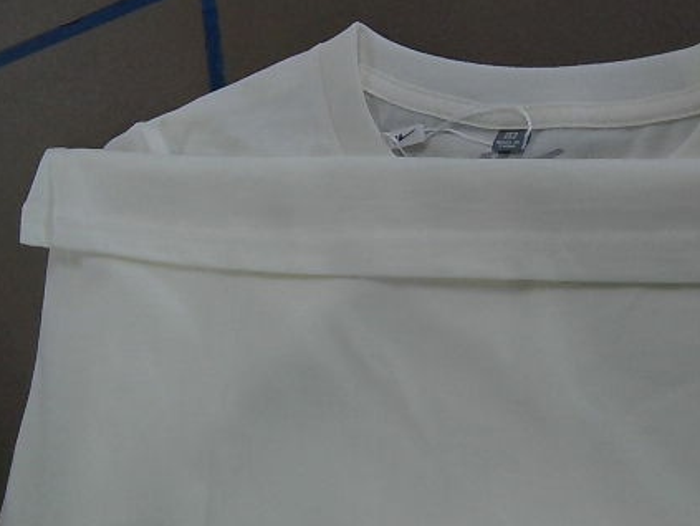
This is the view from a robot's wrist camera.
The depth of the spot at (x=278, y=374) is 0.348 meters.
Relative to the camera, the spot at (x=401, y=283) sits at a depth of 0.332 meters.
The depth at the spot at (x=555, y=38) is 0.322 meters.
The spot at (x=489, y=306) lies at roughly 0.316 meters from the camera.
The distance from the camera to the spot at (x=359, y=215) comes out to 0.335 meters.
In camera coordinates, the spot at (x=535, y=15) has a depth of 0.327 meters.
From the spot at (x=278, y=374) to the spot at (x=359, y=215) it is 0.081 meters.
